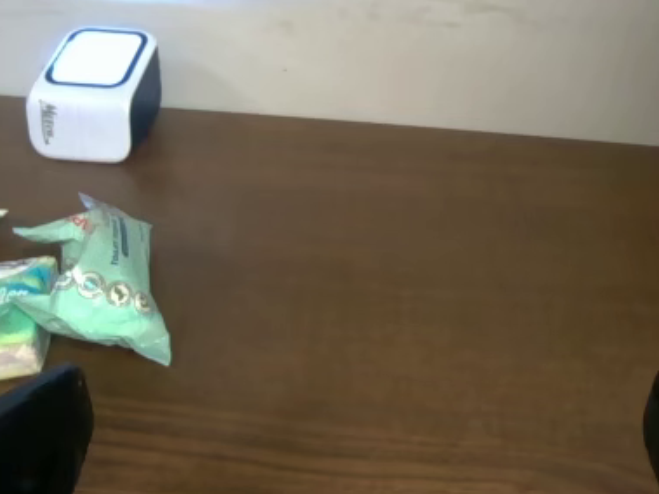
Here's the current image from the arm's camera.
Is the green packet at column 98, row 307 located right or left of the gripper in the camera view?
A: left B: right
=> A
fingertips short of the green packet after moving the gripper 0.1 m forward?
A: Yes B: No
=> A
